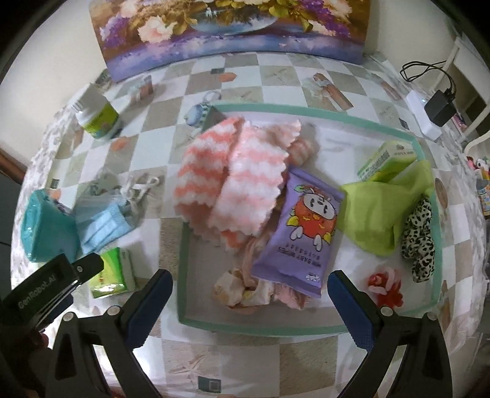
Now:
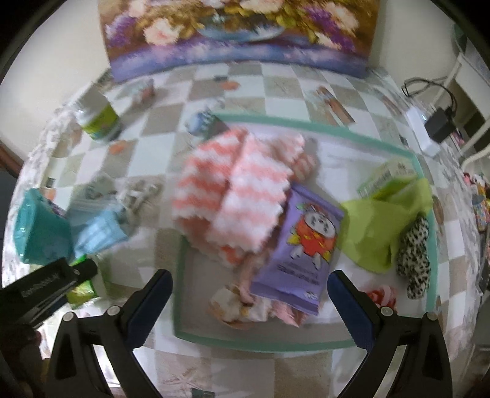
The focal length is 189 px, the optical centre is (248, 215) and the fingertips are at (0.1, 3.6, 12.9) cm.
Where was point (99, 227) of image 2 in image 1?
[105, 221]
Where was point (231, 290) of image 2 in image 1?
[234, 274]
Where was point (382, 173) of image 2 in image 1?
[381, 154]
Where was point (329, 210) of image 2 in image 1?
[329, 192]
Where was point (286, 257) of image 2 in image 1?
[286, 239]
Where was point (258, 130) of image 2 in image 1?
[255, 118]
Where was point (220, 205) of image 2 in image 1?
[219, 191]
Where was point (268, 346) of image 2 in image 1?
[272, 330]
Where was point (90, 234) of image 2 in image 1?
[96, 229]
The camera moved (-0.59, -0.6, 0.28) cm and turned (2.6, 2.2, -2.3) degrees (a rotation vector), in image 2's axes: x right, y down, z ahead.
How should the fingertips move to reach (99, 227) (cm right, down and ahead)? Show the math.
In image 1: (105, 221)
Lens distortion: too large to triangulate
Depth by eye ~ 16.1 cm
Right of the camera ~ -16.4 cm
Down from the camera ~ 1.3 cm
Offset = (right, down, depth) - fingertips = (-16.4, 1.3, 16.1) - (0.1, 3.6, 12.9) = (-16.5, -2.3, 3.2) cm
Is that point where the fingertips would close? no
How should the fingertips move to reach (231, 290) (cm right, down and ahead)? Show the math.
In image 1: (234, 274)
Lens distortion: small
Without the rotation = (234, 274) rotated by (-2.6, -2.2, 2.3) degrees = (224, 283)
Shift in x = 224 - 231 = -7 px, too small to triangulate
Depth by eye ~ 14.3 cm
Right of the camera ~ -1.3 cm
Down from the camera ~ 6.0 cm
Offset = (right, down, depth) - fingertips = (-1.3, 6.0, 14.3) - (0.1, 3.6, 12.9) = (-1.4, 2.4, 1.4) cm
Is that point where the fingertips would close? no
